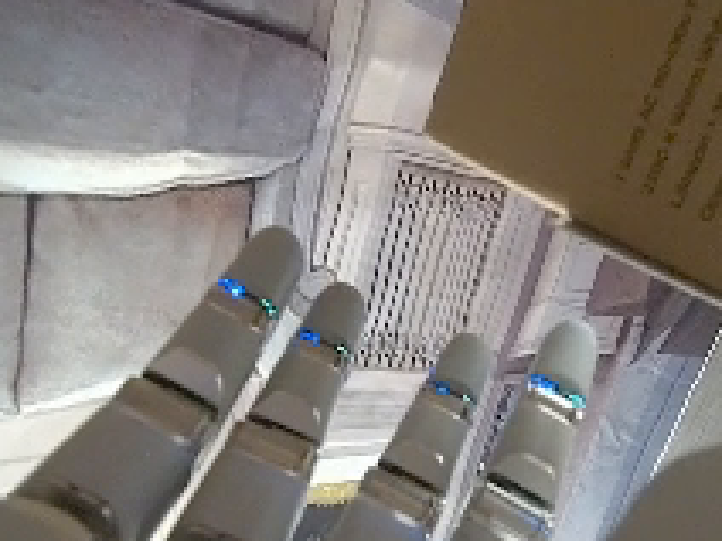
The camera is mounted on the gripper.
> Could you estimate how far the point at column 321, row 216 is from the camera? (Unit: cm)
65.2 cm.
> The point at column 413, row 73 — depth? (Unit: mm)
658 mm.
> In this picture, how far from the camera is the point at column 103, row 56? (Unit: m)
0.507 m.
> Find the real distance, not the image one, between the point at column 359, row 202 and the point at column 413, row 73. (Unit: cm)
10.6 cm.
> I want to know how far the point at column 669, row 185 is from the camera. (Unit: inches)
6.8 in.
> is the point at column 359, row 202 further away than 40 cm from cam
Yes.
